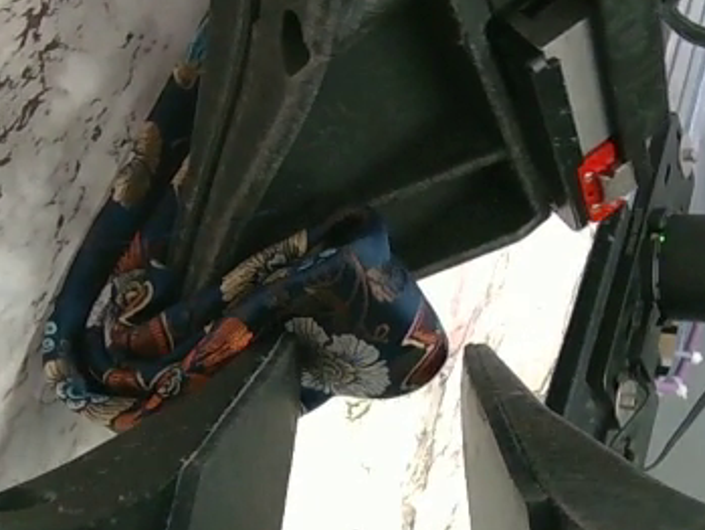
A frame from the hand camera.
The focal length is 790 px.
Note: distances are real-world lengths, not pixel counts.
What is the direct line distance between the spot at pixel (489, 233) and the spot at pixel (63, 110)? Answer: I get 86 mm.
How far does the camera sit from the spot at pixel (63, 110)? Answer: The camera is 155 mm from the spot at pixel (63, 110).
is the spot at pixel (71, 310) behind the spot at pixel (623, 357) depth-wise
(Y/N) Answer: N.
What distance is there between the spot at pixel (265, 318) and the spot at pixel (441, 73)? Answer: Somewhere around 52 mm.
